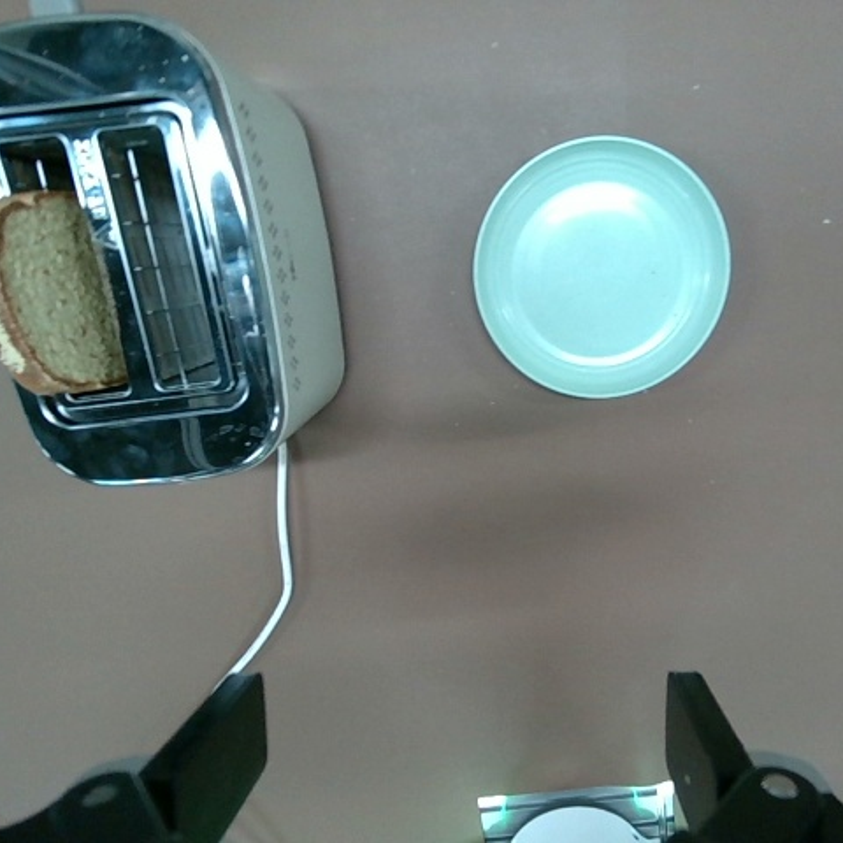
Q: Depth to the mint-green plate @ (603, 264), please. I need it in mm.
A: Close to 544 mm.
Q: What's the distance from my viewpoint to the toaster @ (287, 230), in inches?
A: About 16.7 in.
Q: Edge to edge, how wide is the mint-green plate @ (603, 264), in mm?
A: roughly 199 mm
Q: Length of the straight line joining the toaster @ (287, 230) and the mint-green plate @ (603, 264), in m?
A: About 0.245 m.
